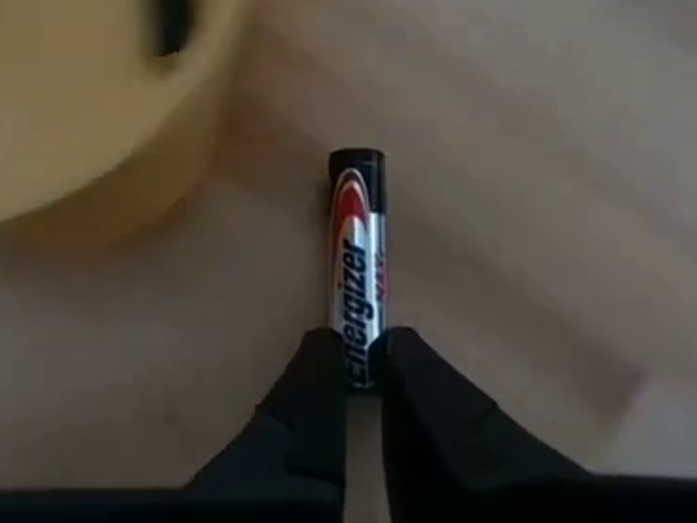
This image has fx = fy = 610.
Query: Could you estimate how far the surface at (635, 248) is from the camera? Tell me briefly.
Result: Looks like 4.6 inches.
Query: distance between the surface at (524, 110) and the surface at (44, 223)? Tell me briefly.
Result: 3.6 inches
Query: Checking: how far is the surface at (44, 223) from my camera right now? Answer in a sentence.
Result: That's 4.2 inches.
